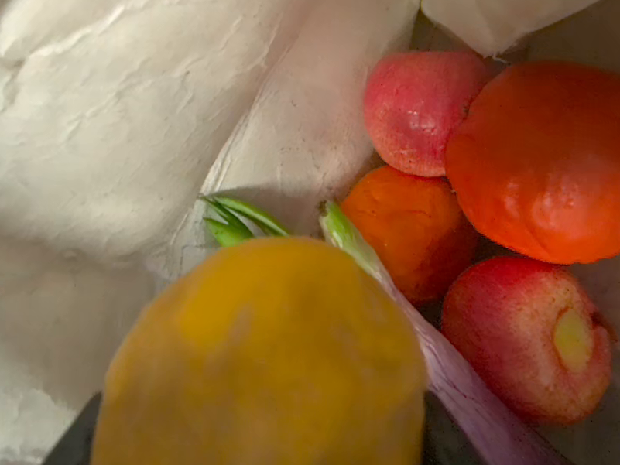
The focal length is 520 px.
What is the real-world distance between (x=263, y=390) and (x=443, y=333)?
0.159m

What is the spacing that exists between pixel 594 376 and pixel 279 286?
168mm

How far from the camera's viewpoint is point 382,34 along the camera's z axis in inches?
8.36

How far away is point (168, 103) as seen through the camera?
141mm

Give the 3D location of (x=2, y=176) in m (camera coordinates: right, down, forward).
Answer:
(-0.083, -0.014, 0.132)

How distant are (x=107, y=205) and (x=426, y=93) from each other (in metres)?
0.131

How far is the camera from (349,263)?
8.9cm

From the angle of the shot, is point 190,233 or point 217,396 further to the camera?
point 190,233

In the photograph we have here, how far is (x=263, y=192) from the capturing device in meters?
0.230

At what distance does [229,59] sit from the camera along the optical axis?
139 millimetres

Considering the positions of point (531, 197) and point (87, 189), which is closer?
point (87, 189)

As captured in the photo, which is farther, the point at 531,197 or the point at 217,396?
the point at 531,197

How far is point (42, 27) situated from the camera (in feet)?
0.304

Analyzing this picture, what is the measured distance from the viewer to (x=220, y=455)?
0.073 metres

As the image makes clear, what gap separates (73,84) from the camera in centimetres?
11.4

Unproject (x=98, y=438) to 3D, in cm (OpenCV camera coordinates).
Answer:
(-3.0, 2.7, 7.8)

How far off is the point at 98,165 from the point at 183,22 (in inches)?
2.22

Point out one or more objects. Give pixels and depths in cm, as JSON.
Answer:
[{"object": "yellow-orange fruit", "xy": [257, 401], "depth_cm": 7.5}]
